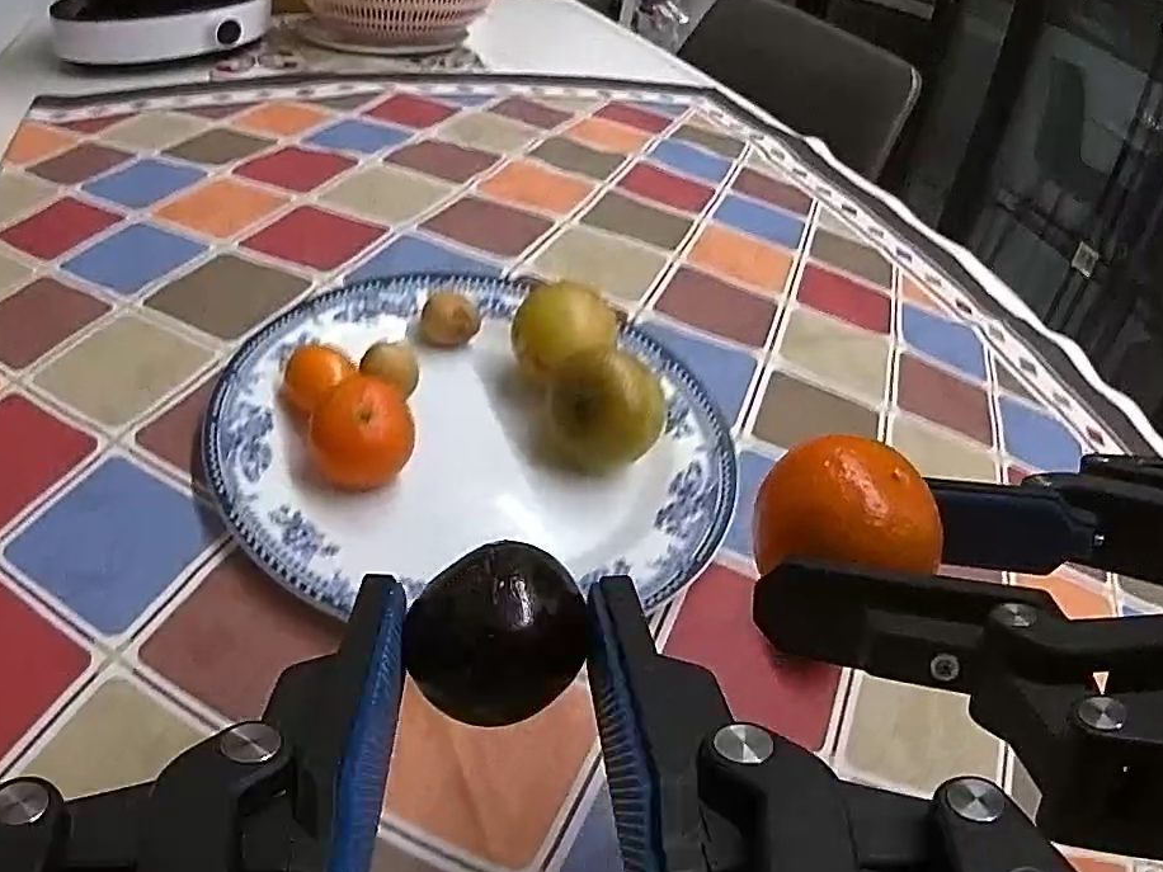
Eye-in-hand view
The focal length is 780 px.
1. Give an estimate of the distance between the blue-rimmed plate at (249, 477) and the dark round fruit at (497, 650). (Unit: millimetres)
Around 197 millimetres, point to point.
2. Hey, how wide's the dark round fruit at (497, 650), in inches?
1.1 inches or so.
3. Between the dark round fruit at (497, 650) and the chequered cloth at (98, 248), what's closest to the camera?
The dark round fruit, by the look of it.
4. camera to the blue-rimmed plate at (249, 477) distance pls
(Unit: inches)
The depth is 11.1 inches.
